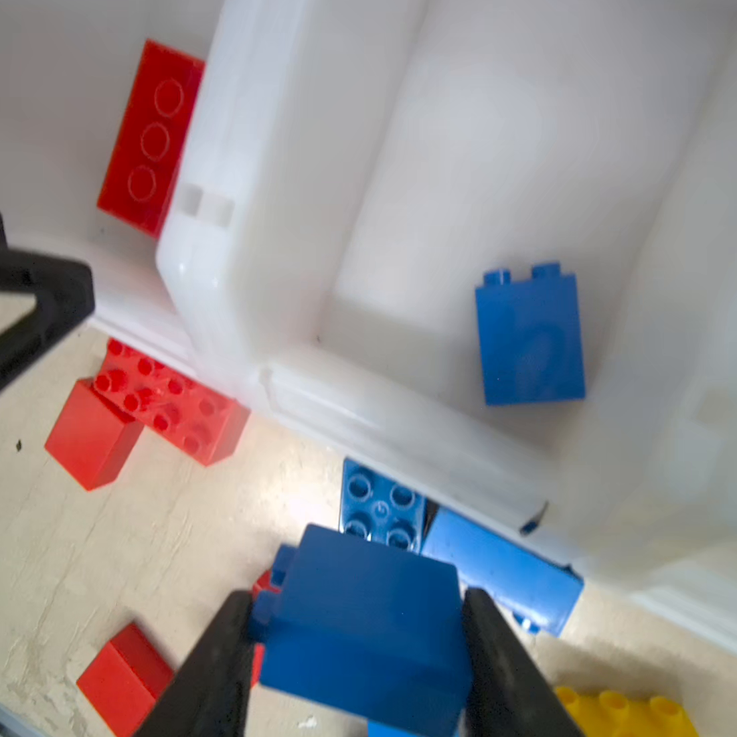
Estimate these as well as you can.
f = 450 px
Planning a pinch grasp: is the blue lego near (x=527, y=312) narrower than the 1.5 cm finger gap? Answer yes or no. no
Estimate how far from the lens the blue brick near (x=535, y=589) is. In centimetres, please. A rough figure will do. Just the number. 14
